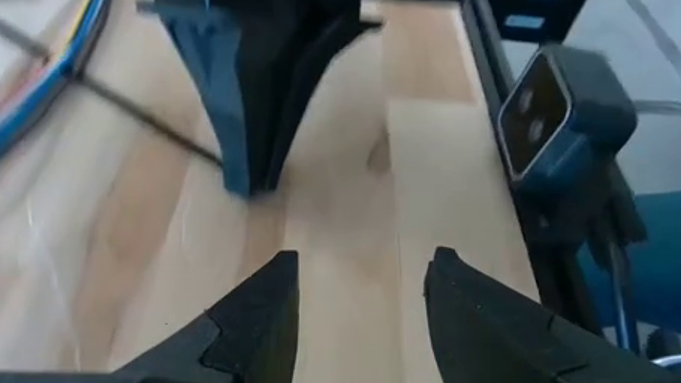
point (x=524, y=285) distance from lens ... 18.8 centimetres
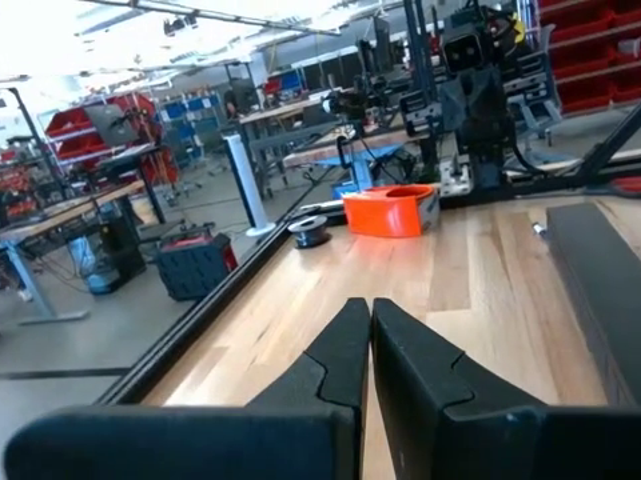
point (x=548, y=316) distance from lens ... 38.8 centimetres
